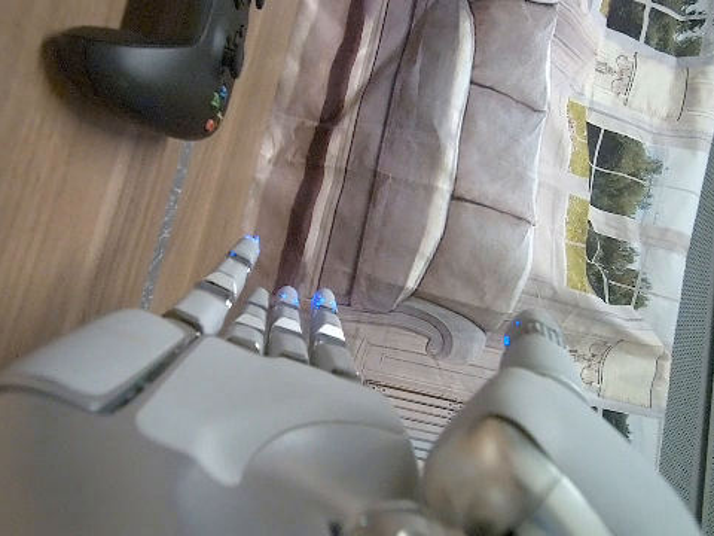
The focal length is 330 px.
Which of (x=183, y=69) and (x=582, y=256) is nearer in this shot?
(x=183, y=69)

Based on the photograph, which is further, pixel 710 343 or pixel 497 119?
pixel 710 343

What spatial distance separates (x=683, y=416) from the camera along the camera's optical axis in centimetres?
124.2

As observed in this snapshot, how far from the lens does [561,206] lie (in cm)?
58.9

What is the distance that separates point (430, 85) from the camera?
56.1cm

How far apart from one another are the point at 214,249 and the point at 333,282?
0.583ft

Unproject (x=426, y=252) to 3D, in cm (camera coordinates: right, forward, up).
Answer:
(10.2, 51.8, 2.1)

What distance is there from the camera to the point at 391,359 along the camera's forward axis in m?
0.570

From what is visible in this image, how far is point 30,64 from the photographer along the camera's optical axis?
0.393 feet

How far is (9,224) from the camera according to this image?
12.4 centimetres

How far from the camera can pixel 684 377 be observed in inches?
49.98

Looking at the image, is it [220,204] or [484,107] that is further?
[484,107]

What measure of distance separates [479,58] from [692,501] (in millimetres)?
1461

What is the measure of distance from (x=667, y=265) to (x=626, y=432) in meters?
0.298

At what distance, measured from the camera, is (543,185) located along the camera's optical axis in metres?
0.587

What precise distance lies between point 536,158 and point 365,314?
378mm

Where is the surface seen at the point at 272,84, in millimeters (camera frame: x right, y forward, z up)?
(-137, 526, 271)

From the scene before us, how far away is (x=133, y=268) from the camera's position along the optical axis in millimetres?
227

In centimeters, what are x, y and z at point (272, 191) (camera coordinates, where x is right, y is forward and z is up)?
(-14.0, 53.4, 11.6)

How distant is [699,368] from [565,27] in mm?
1222

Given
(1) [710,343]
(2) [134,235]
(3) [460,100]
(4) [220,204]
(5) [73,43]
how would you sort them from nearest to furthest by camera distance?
(5) [73,43] < (2) [134,235] < (4) [220,204] < (3) [460,100] < (1) [710,343]

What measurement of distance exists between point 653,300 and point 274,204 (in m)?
0.725

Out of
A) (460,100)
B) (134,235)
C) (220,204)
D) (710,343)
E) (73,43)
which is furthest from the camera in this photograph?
(710,343)
